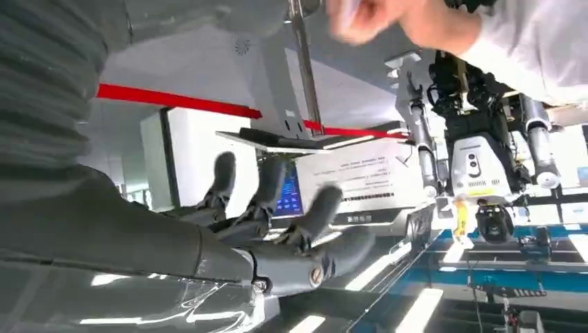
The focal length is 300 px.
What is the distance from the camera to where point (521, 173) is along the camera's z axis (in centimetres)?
160.1

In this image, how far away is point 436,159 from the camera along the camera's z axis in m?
1.91

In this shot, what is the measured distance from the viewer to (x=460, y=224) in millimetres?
1713

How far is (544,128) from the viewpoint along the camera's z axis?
151.1 cm
